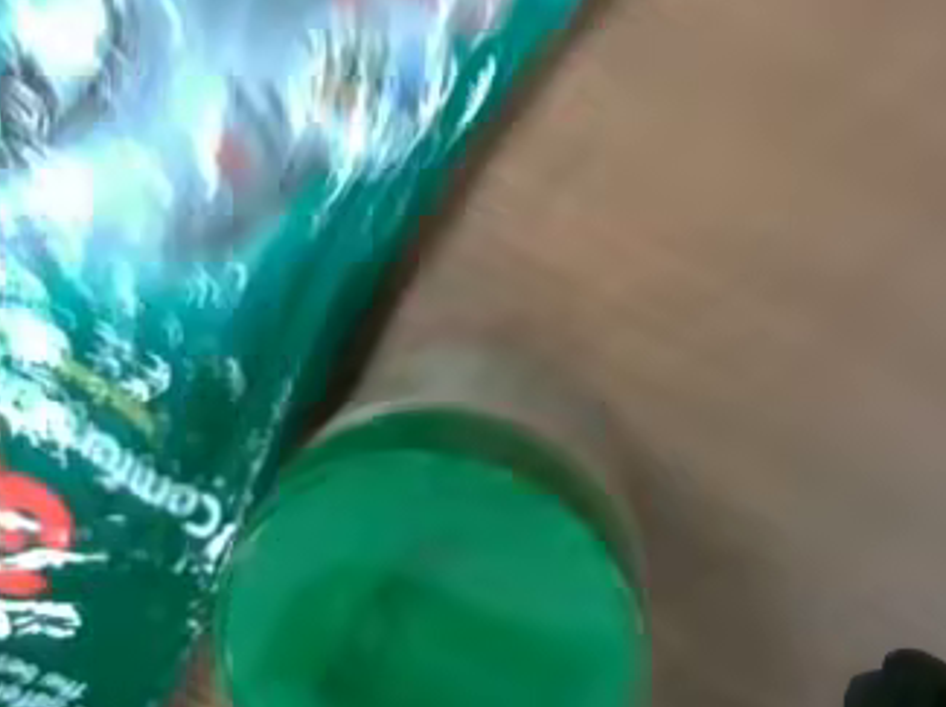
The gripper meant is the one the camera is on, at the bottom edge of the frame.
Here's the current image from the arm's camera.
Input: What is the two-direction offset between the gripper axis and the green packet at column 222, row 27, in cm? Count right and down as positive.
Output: [-4.0, -5.0]
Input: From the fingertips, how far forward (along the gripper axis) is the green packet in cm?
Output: 13.1
